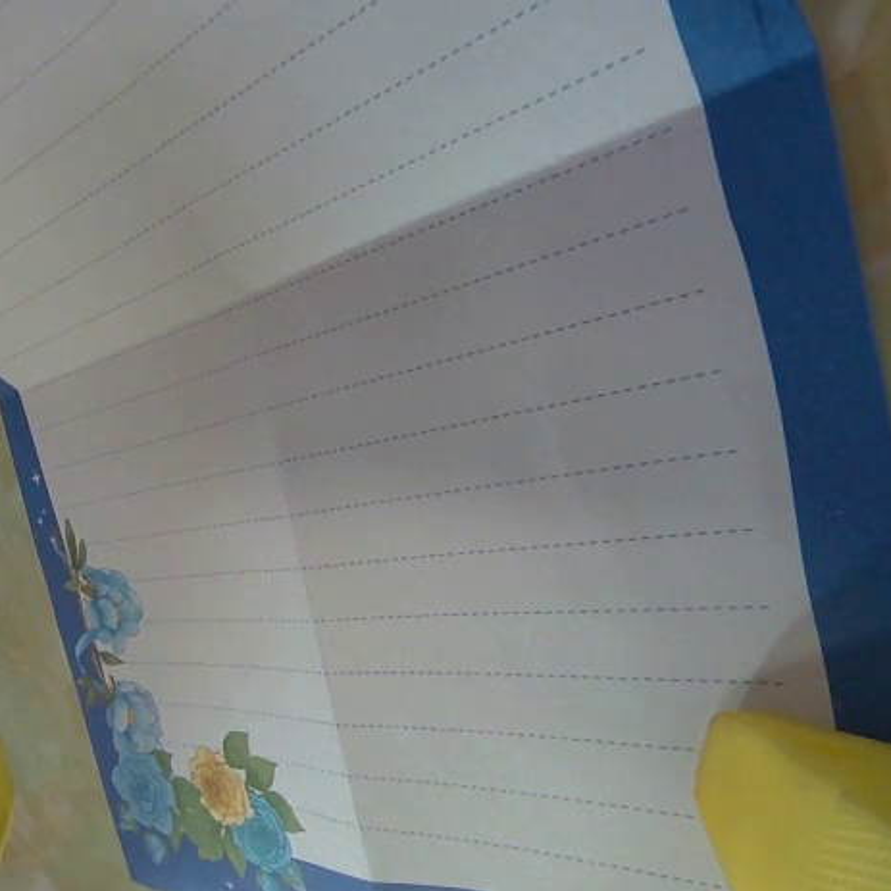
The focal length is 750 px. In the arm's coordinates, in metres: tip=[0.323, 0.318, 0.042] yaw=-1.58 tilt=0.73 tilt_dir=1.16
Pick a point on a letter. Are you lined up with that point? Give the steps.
Letter: at (183, 443)
Where the gripper would land, going straight down: (471, 676)
Error right in the picture ≈ -0.062 m
Error up in the picture ≈ 0.031 m
Picture right, in the arm's axes = (cos(yaw), sin(yaw)) = (cos(-1.58), sin(-1.58)) = (-0.009, -1.000)
Picture up, in the arm's axes = (-sin(yaw), cos(yaw)) = (1.000, -0.009)
Move = error right · picture right + error up · picture up = -0.062 · (-0.009, -1.000) + 0.031 · (1.000, -0.009) = (0.032, 0.062) m
New position = tip + move = (0.323, 0.318) + (0.032, 0.062) = (0.355, 0.380) m
Distance to move = √(0.032² + 0.062²) = 0.070 m
Lined up (within 0.02 m)? 0.070 ≥ 0.02, so no
